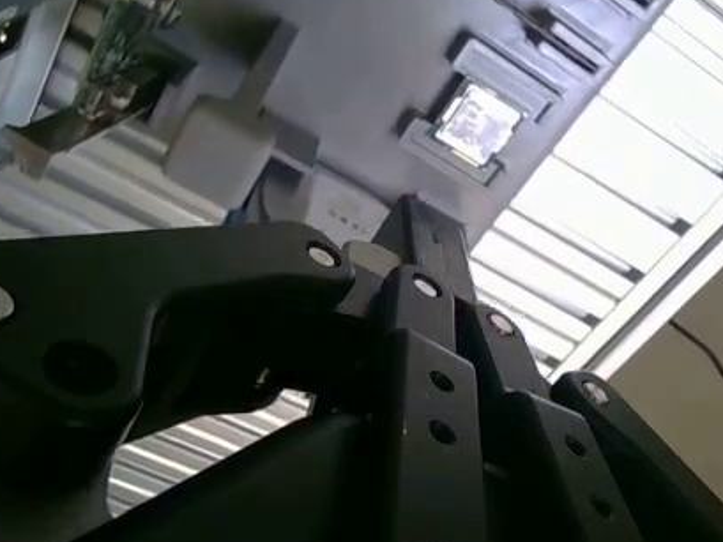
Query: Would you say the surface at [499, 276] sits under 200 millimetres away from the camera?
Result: No
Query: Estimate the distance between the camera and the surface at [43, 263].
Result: Approx. 82 millimetres
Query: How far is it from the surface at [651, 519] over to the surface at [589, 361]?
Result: Approx. 372 millimetres
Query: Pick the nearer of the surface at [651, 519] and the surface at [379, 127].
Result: The surface at [651, 519]
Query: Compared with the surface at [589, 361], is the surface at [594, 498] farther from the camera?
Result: No
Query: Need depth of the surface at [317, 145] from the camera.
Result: Approx. 356 millimetres
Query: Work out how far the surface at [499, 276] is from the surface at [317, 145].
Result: Approx. 138 millimetres
